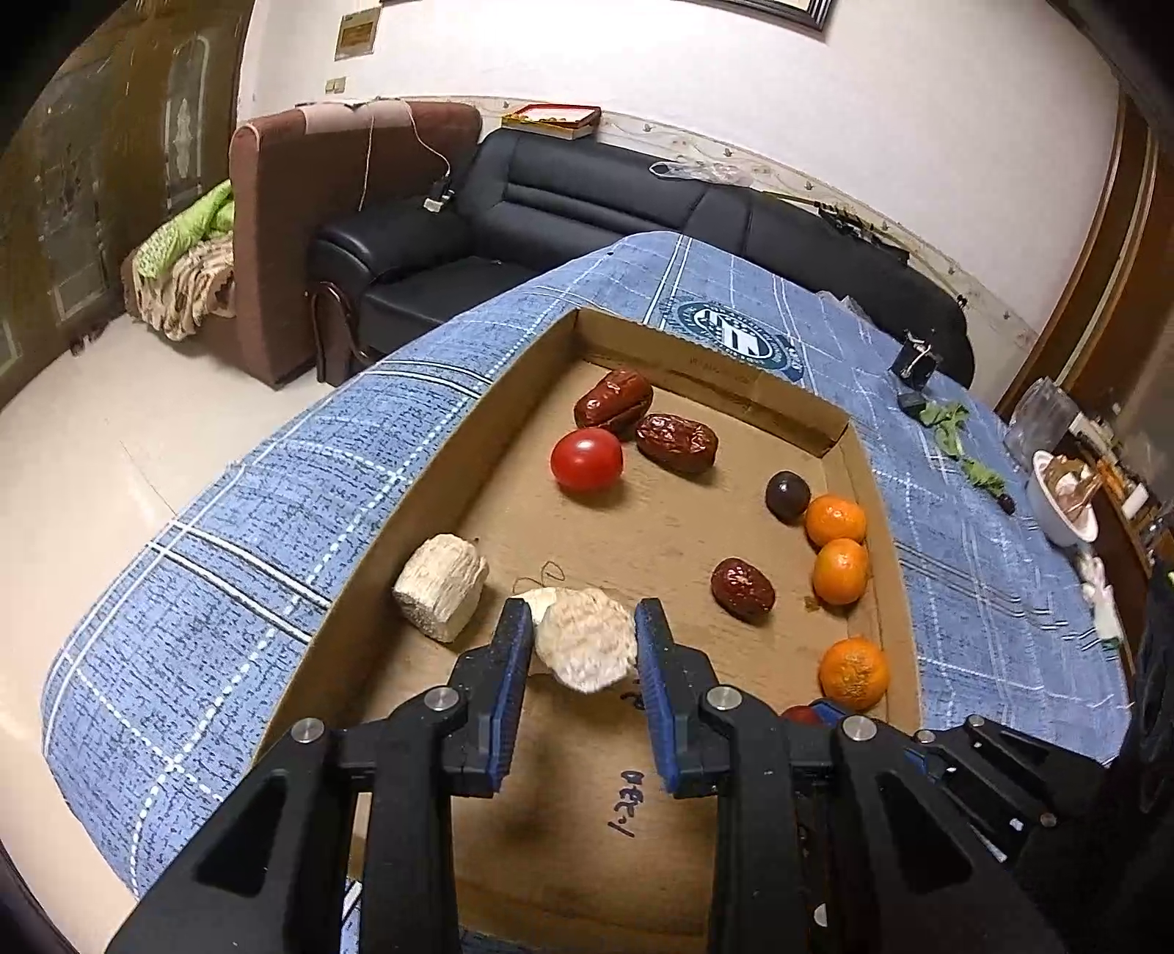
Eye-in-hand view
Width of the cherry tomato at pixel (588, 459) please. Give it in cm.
3.2 cm
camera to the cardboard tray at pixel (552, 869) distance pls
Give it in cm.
10.2 cm
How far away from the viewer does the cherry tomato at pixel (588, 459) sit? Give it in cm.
19.4 cm
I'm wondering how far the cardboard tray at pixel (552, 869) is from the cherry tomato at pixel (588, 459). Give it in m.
0.159 m
